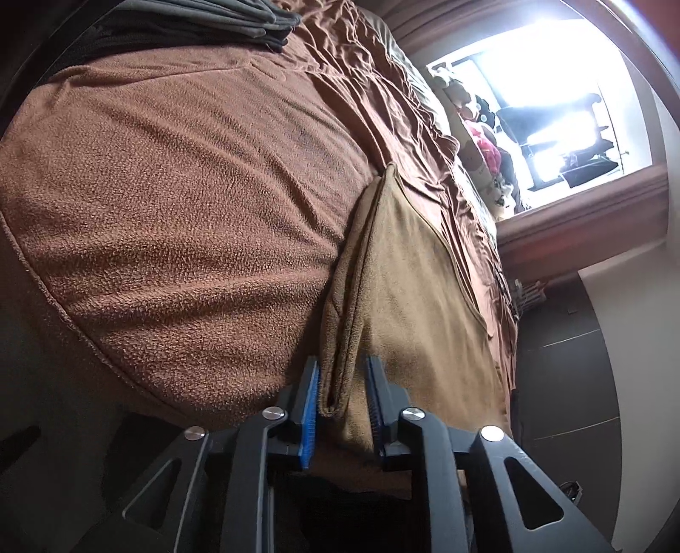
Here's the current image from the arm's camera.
measured depth of the point at (493, 102): 1592 mm
closer: the point at (471, 242) or the brown blanket at (191, 191): the brown blanket at (191, 191)
estimated 3D distance, the point at (284, 331) to the brown blanket at (191, 191): 88 mm
